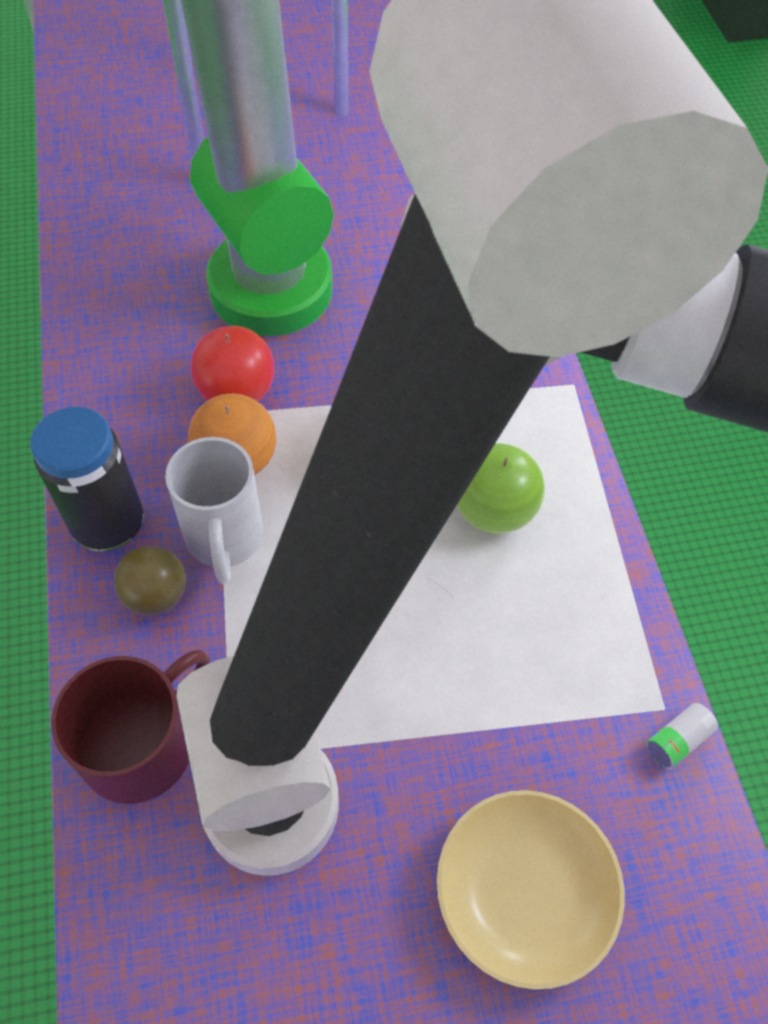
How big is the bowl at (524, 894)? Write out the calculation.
Real span ≈ 12.9 cm
Opposite edges: (465, 954), (595, 824)
Span in the image = √((595 − 465)² + (954 − 824)²) = 184 px
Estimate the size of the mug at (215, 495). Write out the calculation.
Real span ≈ 11.2 cm
Opposite edges: (198, 439), (237, 563)
Span in the image = √((237 − 198)² + (563 − 439)²) = 130 px
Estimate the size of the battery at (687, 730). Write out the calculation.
Real span ≈ 5.4 cm
Opposite edges: (655, 758), (710, 712)
Span in the image = √((710 − 655)² + (758 − 712)²) = 72 px
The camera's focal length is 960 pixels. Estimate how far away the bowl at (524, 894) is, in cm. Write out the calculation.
Distance = focal length × real span ÷ span in the image = 960 × 12.9 ÷ 184 = 67.3 cm
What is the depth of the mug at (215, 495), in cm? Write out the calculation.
Distance = focal length × real span ÷ span in the image = 960 × 11.2 ÷ 130 = 82.7 cm
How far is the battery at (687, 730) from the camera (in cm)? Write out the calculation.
Distance = focal length × real span ÷ span in the image = 960 × 5.4 ÷ 72 = 72.0 cm
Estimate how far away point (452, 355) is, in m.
0.277
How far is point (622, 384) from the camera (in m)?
2.120
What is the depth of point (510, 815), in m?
0.704
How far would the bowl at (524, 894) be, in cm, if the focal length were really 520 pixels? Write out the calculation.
Distance = focal length × real span ÷ span in the image = 520 × 12.9 ÷ 184 = 36.5 cm
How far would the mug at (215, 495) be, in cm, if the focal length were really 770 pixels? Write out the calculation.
Distance = focal length × real span ÷ span in the image = 770 × 11.2 ÷ 130 = 66.3 cm
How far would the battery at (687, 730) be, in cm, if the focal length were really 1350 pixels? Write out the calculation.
Distance = focal length × real span ÷ span in the image = 1350 × 5.4 ÷ 72 = 101.3 cm
